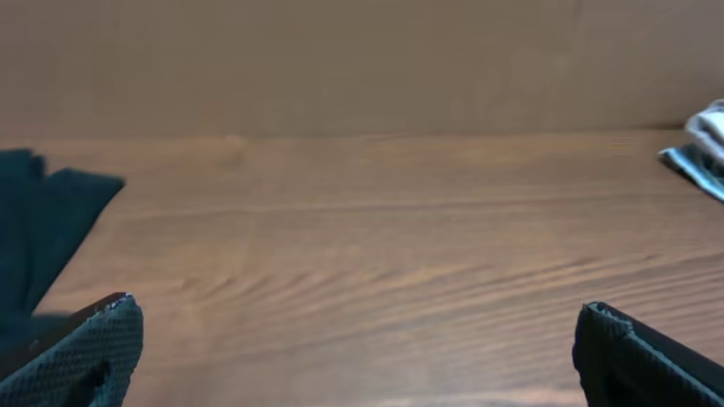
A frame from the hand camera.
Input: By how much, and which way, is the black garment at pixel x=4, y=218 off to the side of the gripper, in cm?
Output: left 32.3 cm
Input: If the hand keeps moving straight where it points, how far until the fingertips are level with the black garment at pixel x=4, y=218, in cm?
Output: 26.8 cm
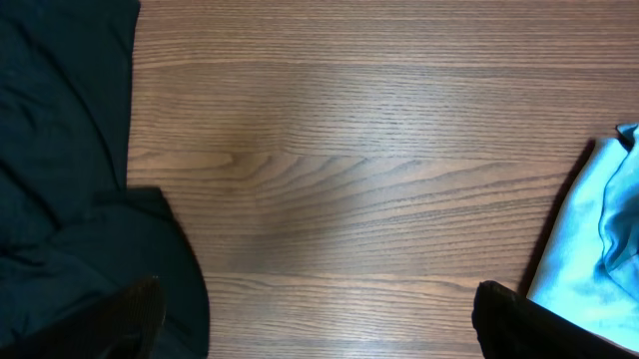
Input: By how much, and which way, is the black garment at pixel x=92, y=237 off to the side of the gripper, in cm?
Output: left 22.4 cm
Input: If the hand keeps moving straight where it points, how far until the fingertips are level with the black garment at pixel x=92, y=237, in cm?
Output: 18.7 cm
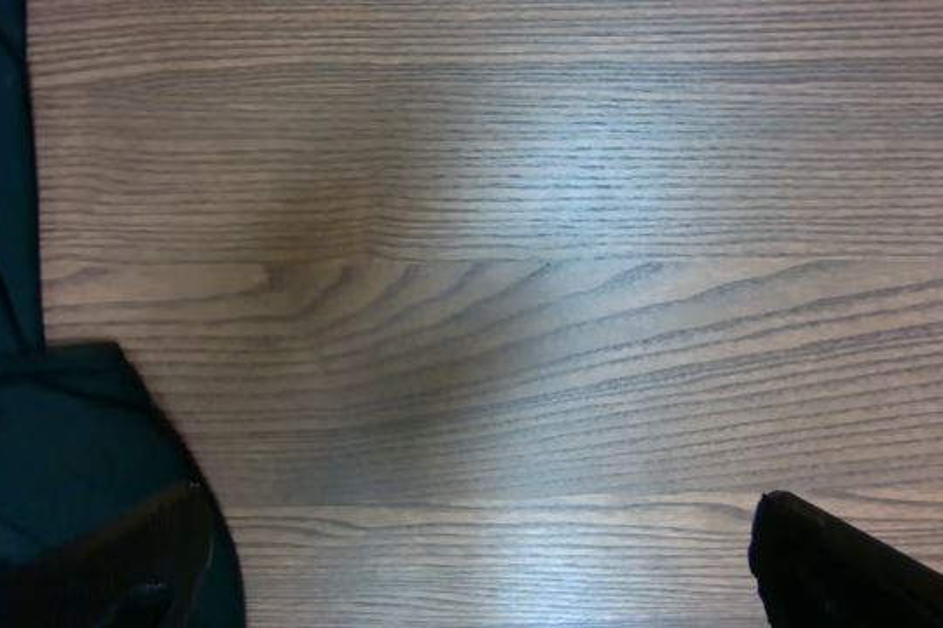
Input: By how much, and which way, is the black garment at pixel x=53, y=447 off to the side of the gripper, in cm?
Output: left 20.3 cm
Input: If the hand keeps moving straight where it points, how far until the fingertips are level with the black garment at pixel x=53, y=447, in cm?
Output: 13.8 cm
